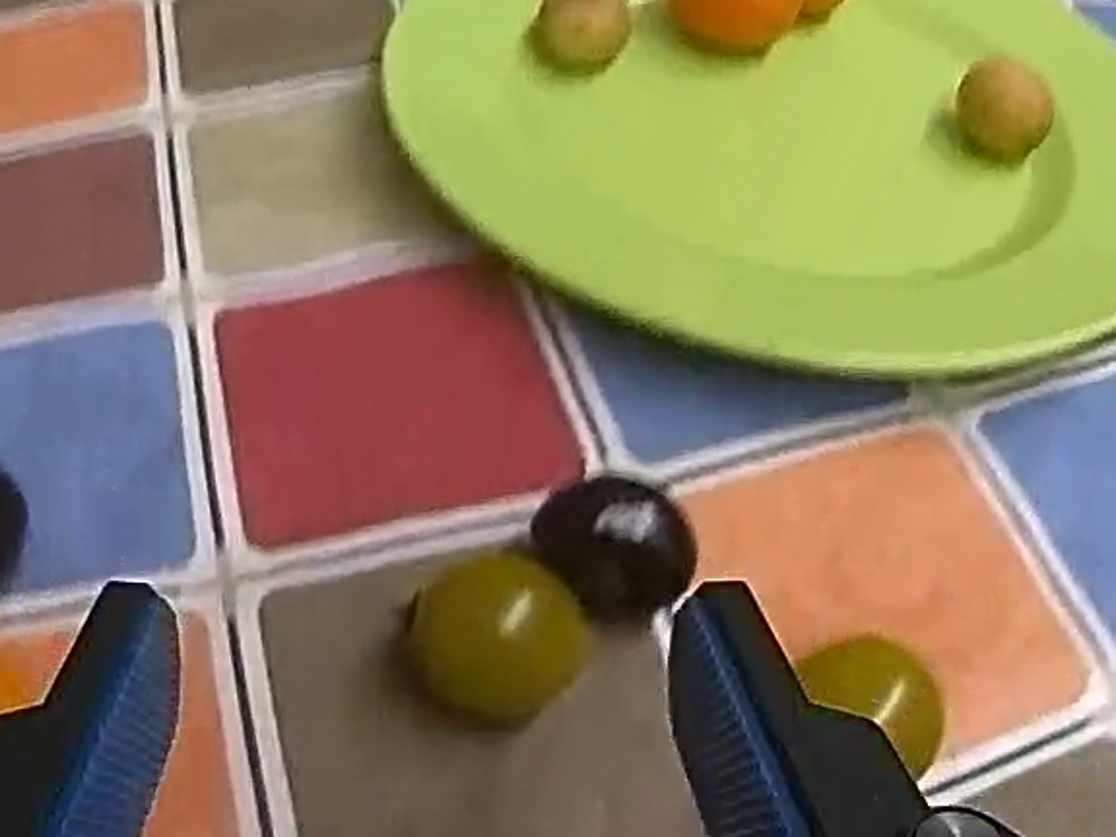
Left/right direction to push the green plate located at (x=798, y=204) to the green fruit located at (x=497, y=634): left.
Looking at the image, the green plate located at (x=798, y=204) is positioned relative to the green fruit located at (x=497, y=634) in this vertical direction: up.
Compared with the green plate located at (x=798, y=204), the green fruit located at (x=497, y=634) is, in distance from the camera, closer.
